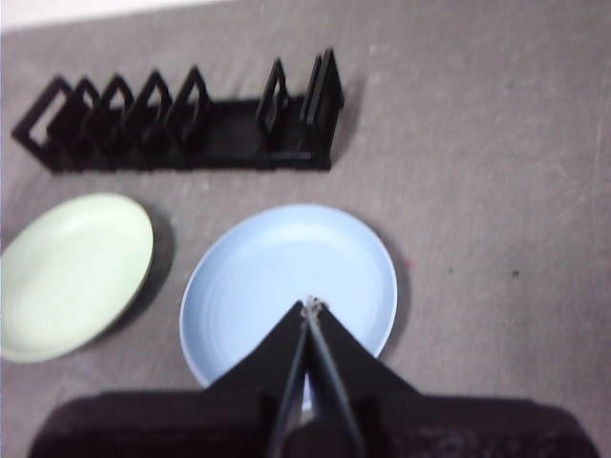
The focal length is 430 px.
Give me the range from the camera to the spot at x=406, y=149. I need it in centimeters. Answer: 47.5 centimeters
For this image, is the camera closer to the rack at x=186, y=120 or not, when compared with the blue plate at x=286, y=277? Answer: no
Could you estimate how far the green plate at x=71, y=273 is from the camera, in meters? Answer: 0.487 meters
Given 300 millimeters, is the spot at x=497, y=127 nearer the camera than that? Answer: no
